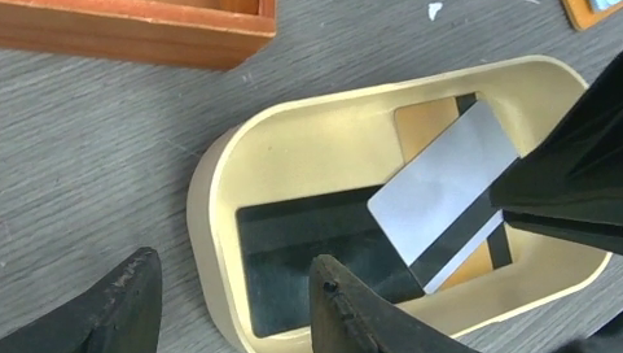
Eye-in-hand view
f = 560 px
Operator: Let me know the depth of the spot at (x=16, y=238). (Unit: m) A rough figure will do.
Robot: 0.19
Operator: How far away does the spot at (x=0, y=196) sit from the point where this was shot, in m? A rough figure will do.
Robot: 0.19
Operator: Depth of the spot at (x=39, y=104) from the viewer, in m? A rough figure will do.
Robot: 0.20
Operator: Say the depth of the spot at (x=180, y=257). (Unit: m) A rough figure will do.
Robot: 0.22
